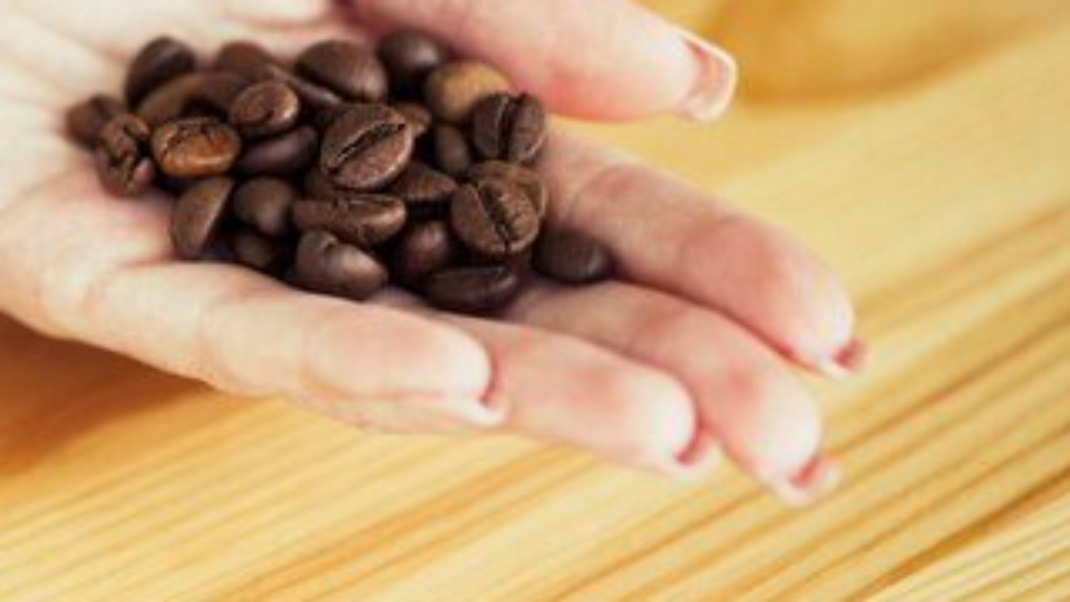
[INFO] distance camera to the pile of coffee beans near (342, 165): 0.50 m.
